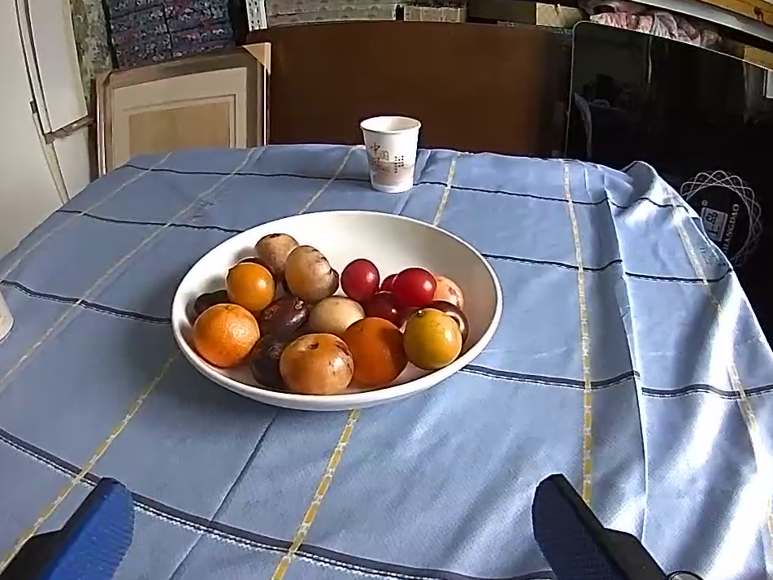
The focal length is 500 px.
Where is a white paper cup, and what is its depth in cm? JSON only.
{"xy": [388, 137], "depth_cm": 55.2}
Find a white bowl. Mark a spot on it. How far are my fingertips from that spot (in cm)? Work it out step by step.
Where the fingertips would meet: at (339, 479), depth ≈ 12.9 cm
White bowl: at (397, 242), depth ≈ 46.9 cm
Forward = object depth - fingertip depth = 46.9 - 12.9 = 34.0 cm
Right of the fingertips ≈ 5.7 cm
Down from the fingertips ≈ -13.0 cm
Straight-line distance = √(forward² + right² + down²) = √(34.0² + 5.7² + (-13.0)²) = 36.8 cm
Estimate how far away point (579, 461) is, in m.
0.285
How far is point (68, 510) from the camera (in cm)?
28.0
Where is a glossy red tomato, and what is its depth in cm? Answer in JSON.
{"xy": [361, 276], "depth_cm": 36.6}
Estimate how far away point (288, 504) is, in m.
0.284
